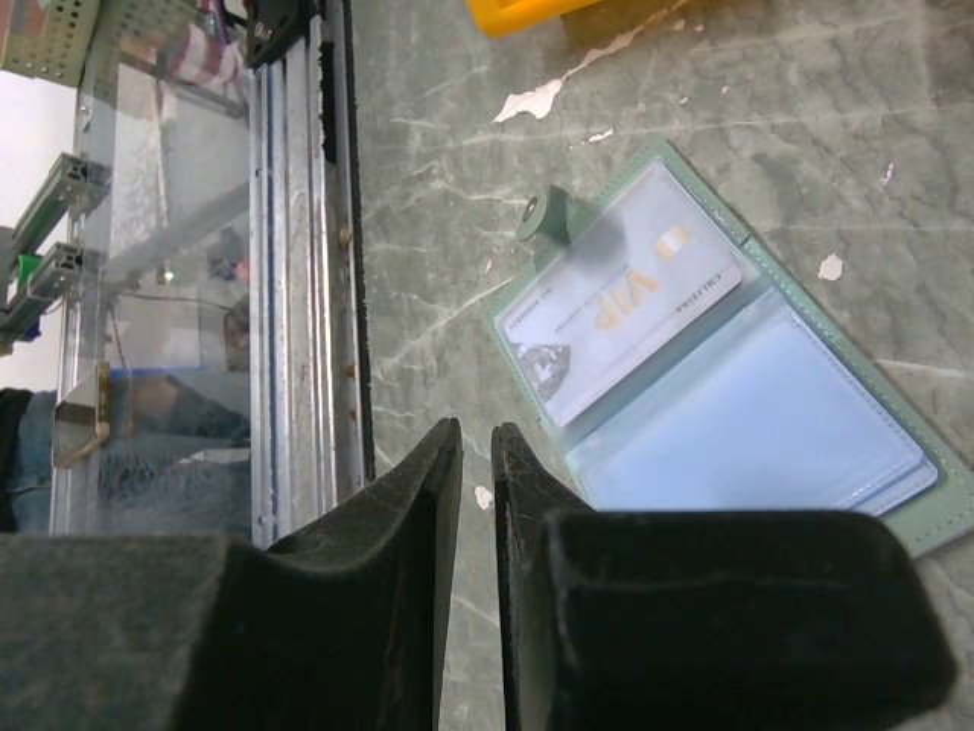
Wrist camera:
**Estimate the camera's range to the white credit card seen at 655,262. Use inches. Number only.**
8.3

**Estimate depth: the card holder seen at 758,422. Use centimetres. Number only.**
18.7

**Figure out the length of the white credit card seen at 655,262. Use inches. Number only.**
3.7

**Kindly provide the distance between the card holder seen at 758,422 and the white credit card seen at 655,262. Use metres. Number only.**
0.064

